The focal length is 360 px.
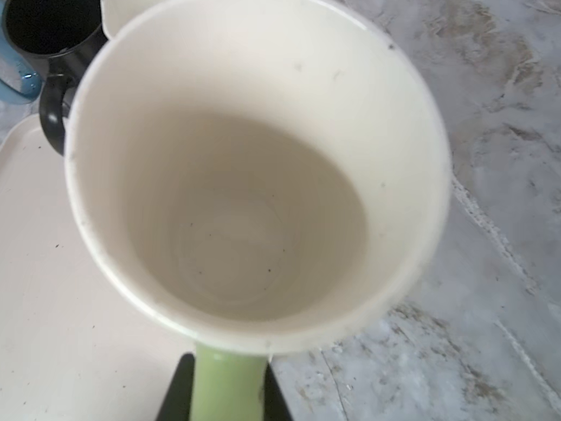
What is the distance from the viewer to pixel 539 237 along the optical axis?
29.4cm

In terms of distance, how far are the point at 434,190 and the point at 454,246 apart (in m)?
0.233

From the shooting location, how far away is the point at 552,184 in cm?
30.2

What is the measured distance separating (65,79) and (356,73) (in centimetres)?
21.4

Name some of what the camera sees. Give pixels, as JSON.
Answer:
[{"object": "mug", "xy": [251, 190]}]

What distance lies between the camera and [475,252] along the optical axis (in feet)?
0.951

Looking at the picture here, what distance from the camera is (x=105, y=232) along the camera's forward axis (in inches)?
2.76

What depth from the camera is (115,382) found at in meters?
0.258

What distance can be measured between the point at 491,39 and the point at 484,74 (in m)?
0.033

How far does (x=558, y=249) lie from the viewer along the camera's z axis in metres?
0.292

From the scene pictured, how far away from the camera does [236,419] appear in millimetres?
74

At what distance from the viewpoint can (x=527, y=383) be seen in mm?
274

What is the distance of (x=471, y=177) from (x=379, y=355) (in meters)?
0.141

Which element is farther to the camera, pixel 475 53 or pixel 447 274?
pixel 475 53

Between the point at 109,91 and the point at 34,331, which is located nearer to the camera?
the point at 109,91

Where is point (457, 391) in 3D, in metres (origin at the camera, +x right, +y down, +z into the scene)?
(0.109, 0.106, 0.271)

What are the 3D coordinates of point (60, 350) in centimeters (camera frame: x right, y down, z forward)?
(-16.3, 9.6, 26.0)

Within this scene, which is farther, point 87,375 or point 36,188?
point 36,188
